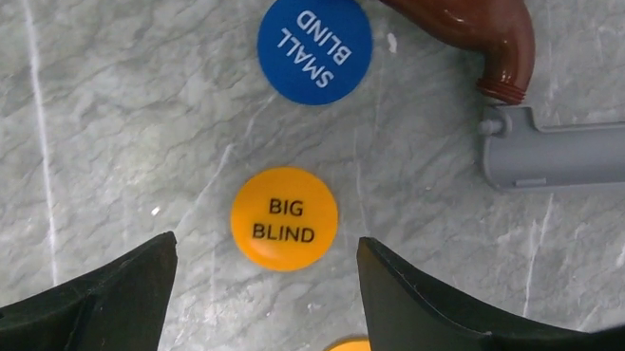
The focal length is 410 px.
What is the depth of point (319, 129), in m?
0.18
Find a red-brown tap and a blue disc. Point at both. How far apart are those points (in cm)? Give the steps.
Red-brown tap: pixel (464, 2), depth ≈ 15.4 cm
Blue disc: pixel (313, 40), depth ≈ 17.3 cm
Difference in the image plane ≈ 5.6 cm
Depth difference = 17.3 - 15.4 = 1.9 cm
Straight-line distance = √(difference in the image plane² + depth difference²) = √(5.6² + 1.9²) = 5.9 cm
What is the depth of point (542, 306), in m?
0.20
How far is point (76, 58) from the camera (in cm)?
17.6
